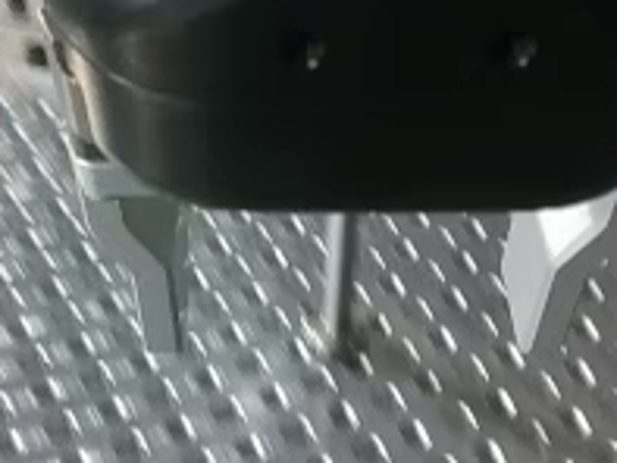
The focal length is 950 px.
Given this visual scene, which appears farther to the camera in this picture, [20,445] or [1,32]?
[1,32]

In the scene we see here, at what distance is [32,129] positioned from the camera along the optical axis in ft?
1.234

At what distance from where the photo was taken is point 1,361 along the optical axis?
10.69 inches

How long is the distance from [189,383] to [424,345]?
0.071 m

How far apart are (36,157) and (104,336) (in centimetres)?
10.6

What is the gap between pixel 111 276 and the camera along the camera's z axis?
11.97 inches

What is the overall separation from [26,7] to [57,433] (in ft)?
0.910

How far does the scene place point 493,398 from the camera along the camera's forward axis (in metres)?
0.268

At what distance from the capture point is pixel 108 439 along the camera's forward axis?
250 mm

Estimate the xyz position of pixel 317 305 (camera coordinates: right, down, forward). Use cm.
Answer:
(0.3, 2.3, 29.8)

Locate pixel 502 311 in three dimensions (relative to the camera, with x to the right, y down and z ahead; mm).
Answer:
(61, 25, 299)

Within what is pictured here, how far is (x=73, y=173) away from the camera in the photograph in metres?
0.351

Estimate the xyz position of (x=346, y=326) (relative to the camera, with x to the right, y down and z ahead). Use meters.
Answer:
(0.011, 0.028, 0.281)

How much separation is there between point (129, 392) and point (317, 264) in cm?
8.1

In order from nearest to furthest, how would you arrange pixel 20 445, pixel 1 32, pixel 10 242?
pixel 20 445
pixel 10 242
pixel 1 32

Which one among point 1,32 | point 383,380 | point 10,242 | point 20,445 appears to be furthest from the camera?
point 1,32

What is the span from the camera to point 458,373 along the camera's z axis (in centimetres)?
27.5

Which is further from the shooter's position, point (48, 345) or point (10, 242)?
point (10, 242)

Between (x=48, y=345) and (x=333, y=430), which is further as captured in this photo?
(x=48, y=345)

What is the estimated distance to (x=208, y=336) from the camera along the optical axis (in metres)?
0.284

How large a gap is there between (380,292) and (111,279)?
0.086 meters

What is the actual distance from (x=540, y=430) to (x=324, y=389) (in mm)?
60

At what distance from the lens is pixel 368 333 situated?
0.287 meters
